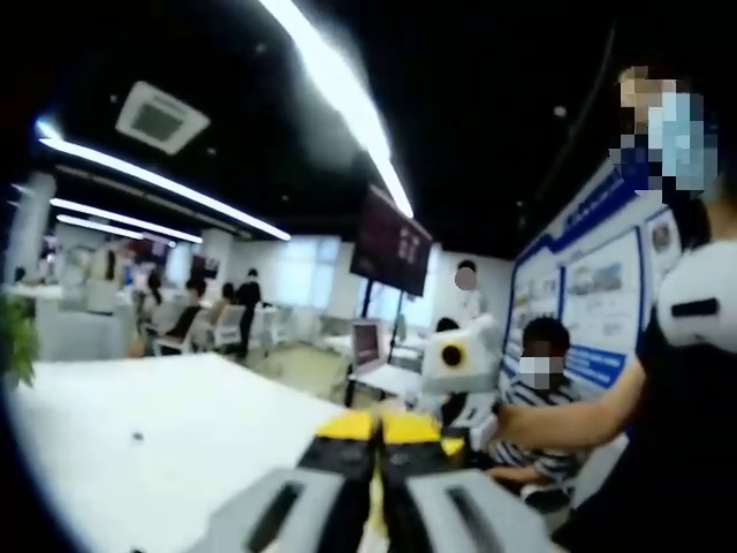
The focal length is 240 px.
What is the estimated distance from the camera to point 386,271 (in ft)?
3.162

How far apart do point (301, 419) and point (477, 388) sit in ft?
2.209

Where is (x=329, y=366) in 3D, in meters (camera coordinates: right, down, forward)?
(-0.791, 1.061, 3.750)

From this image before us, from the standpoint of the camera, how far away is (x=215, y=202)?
3365 mm

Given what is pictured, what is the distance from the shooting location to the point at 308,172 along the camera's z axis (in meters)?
3.001

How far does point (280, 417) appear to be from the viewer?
0.673 m

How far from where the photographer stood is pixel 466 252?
14.181 ft

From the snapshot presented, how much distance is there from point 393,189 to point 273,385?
2399 millimetres

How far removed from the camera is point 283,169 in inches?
115.12

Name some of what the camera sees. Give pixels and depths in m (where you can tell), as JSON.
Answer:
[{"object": "blue-and-white poster wall", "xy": [582, 300], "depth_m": 1.490}, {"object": "white counter", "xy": [173, 438]}, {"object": "dark hanging screen", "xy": [392, 244], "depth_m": 0.979}]

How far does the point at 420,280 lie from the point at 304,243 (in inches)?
173.63

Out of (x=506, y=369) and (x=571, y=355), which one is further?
(x=506, y=369)

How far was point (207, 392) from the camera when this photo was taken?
669 millimetres

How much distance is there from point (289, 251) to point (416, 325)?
3.203 metres

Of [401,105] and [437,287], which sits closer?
[401,105]

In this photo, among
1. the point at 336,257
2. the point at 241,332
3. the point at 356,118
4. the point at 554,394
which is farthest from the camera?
the point at 336,257

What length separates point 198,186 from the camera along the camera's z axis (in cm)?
309.0

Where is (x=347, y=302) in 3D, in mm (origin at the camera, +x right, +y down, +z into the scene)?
(-620, 25, 4698)
